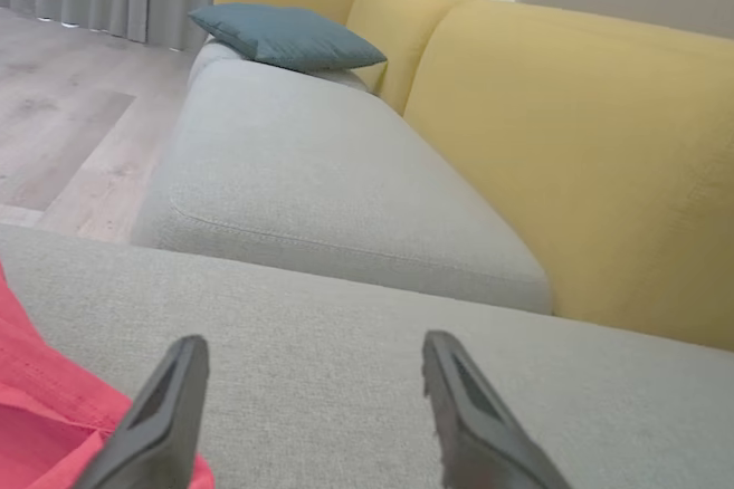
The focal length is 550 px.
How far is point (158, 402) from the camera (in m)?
0.09
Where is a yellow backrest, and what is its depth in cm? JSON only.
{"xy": [676, 154], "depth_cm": 63.9}
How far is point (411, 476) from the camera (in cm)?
29.5
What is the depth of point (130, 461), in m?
0.07
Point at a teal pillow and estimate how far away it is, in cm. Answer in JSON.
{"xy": [284, 37], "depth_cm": 158.1}
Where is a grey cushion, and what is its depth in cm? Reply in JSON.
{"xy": [304, 185], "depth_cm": 71.6}
